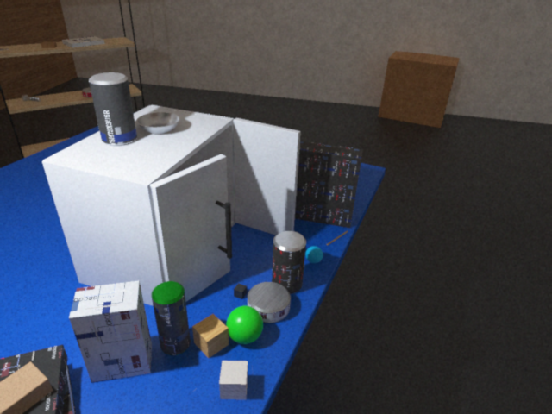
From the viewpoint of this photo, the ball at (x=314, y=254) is 0.918 m away.
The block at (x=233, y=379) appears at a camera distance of 0.638 m.
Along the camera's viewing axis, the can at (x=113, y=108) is 0.732 m out.
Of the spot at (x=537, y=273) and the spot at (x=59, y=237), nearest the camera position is the spot at (x=59, y=237).
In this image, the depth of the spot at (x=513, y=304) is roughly 1.805 m.
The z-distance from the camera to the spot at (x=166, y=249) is 0.725 m.
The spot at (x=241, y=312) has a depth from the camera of 0.722 m.
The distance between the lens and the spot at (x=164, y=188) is 0.667 m.
